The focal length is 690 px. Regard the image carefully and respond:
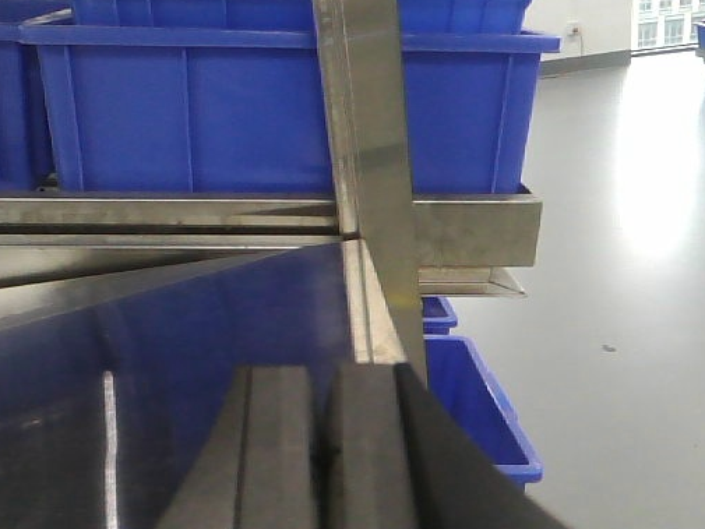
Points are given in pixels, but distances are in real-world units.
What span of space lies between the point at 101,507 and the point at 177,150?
348 mm

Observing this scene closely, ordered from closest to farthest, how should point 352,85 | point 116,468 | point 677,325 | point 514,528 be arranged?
point 514,528 → point 116,468 → point 352,85 → point 677,325

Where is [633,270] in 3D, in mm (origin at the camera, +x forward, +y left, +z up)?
(2213, -869, -15)

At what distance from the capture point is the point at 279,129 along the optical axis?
0.59 metres

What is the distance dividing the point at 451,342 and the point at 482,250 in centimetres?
67.4

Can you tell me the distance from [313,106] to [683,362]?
1.51 m

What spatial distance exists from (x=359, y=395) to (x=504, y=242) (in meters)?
0.58

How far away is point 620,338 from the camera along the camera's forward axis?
1.88 metres

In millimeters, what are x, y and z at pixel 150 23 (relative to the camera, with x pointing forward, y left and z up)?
(584, 175, 209)

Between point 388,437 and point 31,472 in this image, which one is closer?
point 388,437

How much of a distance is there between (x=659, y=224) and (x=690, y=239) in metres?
0.13

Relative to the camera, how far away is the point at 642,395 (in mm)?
1663

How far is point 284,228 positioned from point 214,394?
0.25m

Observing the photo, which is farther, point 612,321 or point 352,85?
point 612,321

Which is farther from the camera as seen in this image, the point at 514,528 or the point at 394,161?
the point at 394,161

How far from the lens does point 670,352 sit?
1812 millimetres

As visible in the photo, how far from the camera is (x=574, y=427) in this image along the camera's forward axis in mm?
1591

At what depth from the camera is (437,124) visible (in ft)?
2.11

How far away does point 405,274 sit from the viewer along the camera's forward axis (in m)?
0.61

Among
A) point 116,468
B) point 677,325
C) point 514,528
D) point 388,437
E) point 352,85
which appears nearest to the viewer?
point 514,528

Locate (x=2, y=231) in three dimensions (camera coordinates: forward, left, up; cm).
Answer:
(63.7, 32.7, 3.1)

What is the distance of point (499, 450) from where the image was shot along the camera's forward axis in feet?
3.46

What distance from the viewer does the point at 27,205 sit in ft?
2.04
